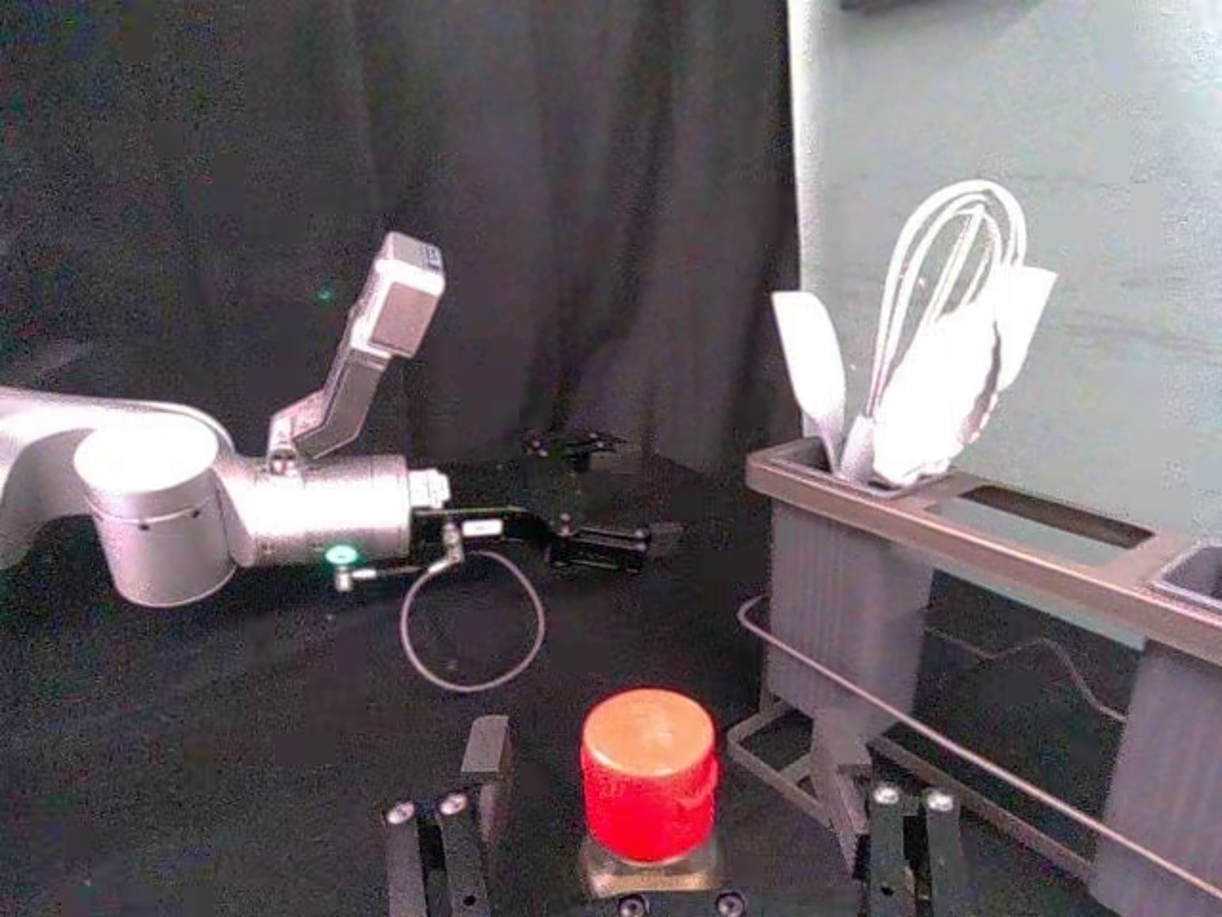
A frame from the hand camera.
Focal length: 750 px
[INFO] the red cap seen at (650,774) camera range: 155 mm
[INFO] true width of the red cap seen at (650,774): 30 mm
